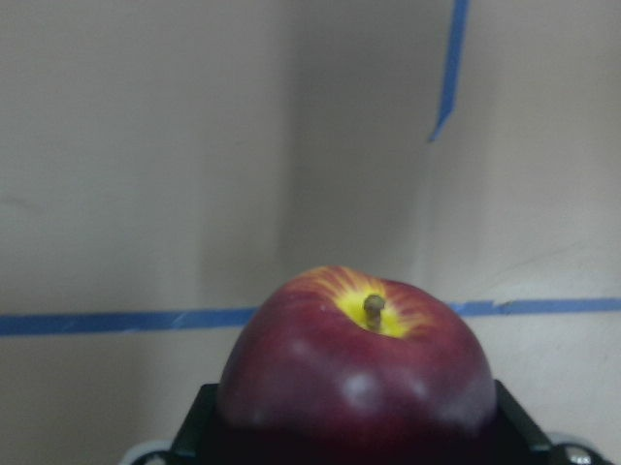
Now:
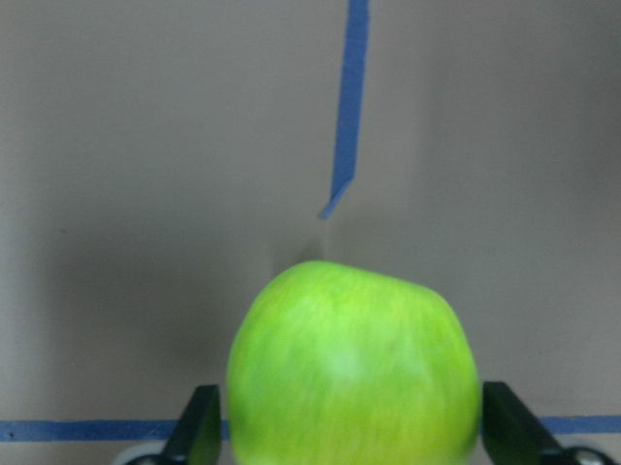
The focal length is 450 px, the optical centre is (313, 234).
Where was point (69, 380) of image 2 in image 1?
[232, 272]
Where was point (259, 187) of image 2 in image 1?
[386, 114]
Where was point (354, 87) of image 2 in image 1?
[454, 41]
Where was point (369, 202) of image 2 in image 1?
[460, 131]
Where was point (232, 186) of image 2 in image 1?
[367, 112]
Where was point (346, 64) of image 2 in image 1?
[450, 22]
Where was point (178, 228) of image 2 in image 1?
[325, 144]
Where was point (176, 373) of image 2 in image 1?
[316, 266]
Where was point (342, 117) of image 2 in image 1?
[445, 63]
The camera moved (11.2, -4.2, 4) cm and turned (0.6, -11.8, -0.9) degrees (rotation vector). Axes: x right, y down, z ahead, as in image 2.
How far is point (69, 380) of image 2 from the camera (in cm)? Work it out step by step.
Match in image 1: (232, 272)
Lens distortion: small
Corrected for the turn = (232, 272) rotated by (-0.6, 11.8, 0.9) degrees = (325, 276)
Disparity in x = 325 - 69 = 256 px
Pixels from centre = 325 - 313 = 12 px
Depth = (focal length · move right - pixels from centre · move ahead) / disparity = (450 · 11.2 - 12 · 4) / 256 = (5040 - 48) / 256 = 4992 / 256 = 19.5 cm
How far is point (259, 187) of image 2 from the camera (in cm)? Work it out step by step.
Match in image 1: (386, 114)
Lens distortion: small
Corrected for the turn = (386, 114) rotated by (-0.6, 11.8, 0.9) degrees = (488, 114)
Disparity in x = 488 - 259 = 229 px
Pixels from centre = 488 - 313 = 175 px
Depth = (focal length · move right - pixels from centre · move ahead) / disparity = (450 · 11.2 - 175 · 4) / 229 = (5040 - 700) / 229 = 4340 / 229 = 19.0 cm
